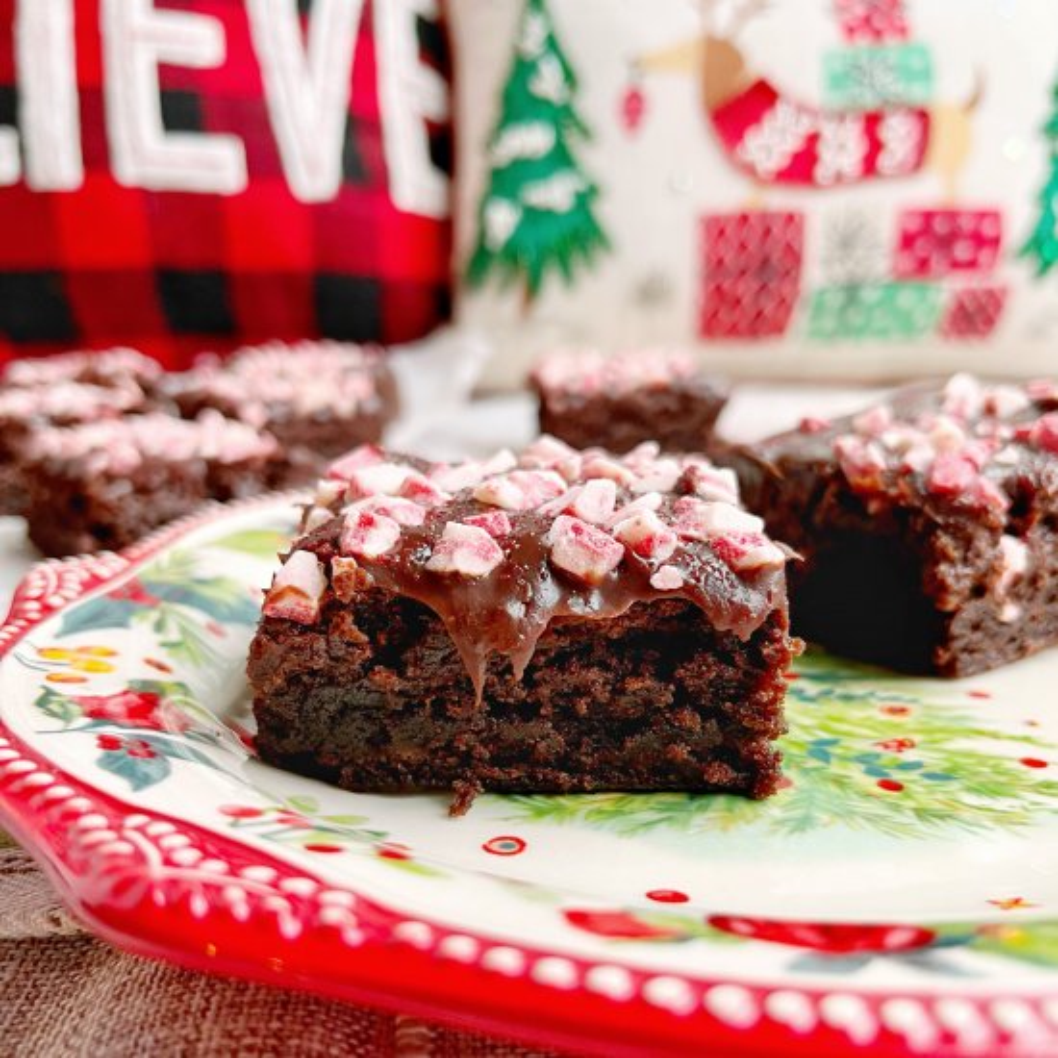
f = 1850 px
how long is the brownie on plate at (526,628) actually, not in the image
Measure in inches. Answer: 2.0
